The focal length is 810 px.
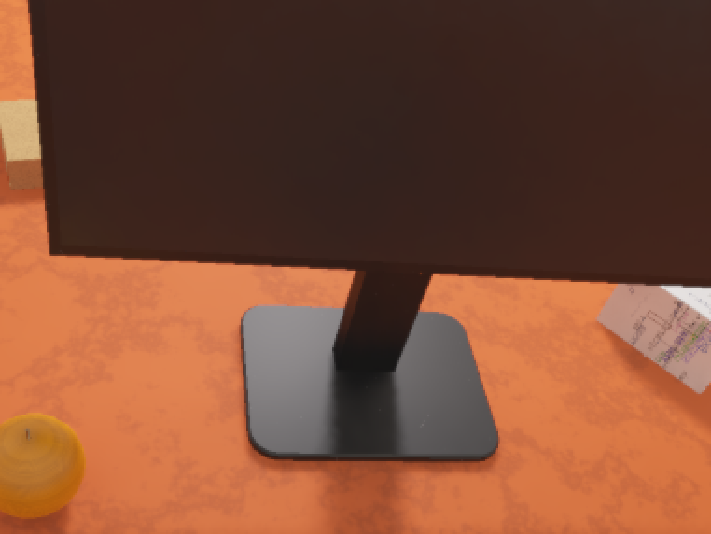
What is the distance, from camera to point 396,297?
0.669m

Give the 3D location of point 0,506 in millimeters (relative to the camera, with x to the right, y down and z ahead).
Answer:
(-246, 166, 535)

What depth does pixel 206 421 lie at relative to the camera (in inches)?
26.18

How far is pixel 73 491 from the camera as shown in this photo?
0.556 meters

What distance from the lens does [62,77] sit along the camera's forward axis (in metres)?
0.479

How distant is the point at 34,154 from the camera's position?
81.0 cm

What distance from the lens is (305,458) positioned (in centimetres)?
65.3

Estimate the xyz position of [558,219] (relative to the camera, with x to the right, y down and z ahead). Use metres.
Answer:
(0.149, -0.034, 0.621)

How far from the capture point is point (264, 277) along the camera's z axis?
2.641ft

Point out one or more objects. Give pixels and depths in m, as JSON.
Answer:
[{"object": "box", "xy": [685, 325], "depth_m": 0.796}, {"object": "monitor", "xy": [452, 43], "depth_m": 0.507}]

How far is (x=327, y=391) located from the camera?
0.704m
